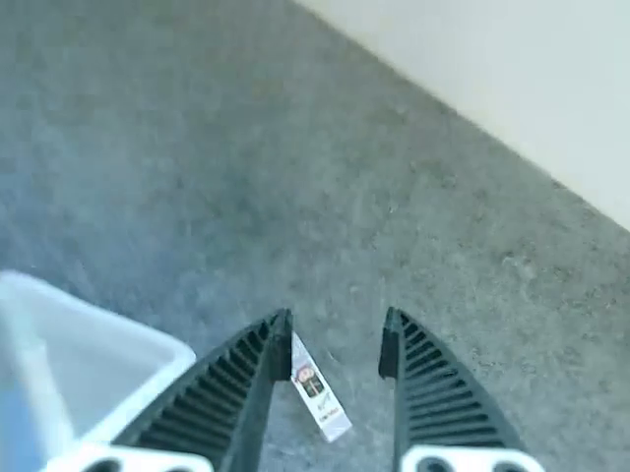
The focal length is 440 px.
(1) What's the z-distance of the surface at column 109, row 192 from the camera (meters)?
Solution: It's about 0.300 meters away.
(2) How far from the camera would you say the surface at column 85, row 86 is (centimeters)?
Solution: That's 34.3 centimeters.
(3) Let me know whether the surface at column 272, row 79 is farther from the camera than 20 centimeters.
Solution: yep
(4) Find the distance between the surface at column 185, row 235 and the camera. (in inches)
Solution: It's roughly 11.5 inches from the lens.
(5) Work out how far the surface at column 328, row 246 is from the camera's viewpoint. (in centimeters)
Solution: The depth is 30.0 centimeters.
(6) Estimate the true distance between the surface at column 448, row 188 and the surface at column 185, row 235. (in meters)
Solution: Straight line: 0.193 meters.
